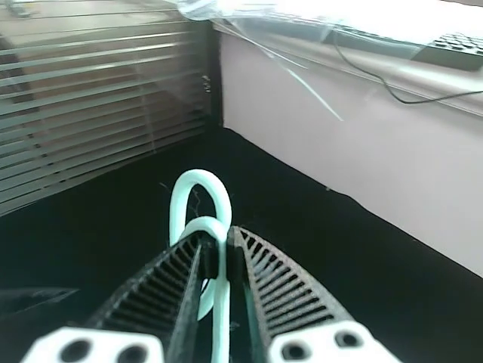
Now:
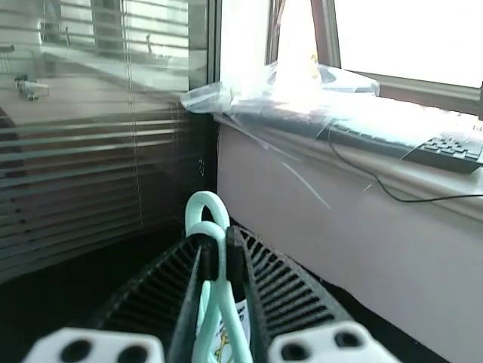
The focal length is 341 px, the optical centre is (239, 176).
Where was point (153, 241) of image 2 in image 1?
[165, 159]
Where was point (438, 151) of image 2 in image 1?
[449, 47]
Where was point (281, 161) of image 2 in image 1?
[286, 70]
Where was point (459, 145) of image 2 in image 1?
[470, 40]
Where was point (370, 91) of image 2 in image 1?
out of view
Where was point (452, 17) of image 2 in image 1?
out of view
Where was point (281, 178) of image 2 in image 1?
[286, 88]
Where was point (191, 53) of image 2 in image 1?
out of view
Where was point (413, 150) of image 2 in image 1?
[422, 48]
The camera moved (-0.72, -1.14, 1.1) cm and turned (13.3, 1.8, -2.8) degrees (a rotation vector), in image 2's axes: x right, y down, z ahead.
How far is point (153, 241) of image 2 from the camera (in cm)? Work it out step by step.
Match in image 1: (165, 159)
Lens distortion: small
Without the rotation = (165, 159) rotated by (-13.3, -1.8, 2.8) degrees = (151, 235)
Shift in y = 235 − 241 = -6 px, too small to triangulate
Estimated depth ≈ 75.2 cm
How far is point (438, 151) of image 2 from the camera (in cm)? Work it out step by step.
Match in image 1: (449, 47)
Lens distortion: small
Without the rotation = (449, 47) rotated by (-13.3, -1.8, 2.8) degrees = (428, 142)
Shift in x = 428 − 438 = -10 px
Pixels from centre = 428 − 239 = 189 px
Depth = (focal length × move right − pixels from centre × move ahead) / shift = (341 × (-0.72) − 189 × 1.1) / (-10) = (-245.52 − 207.9) / (-10) = -453.42 / (-10) = 45.3 cm
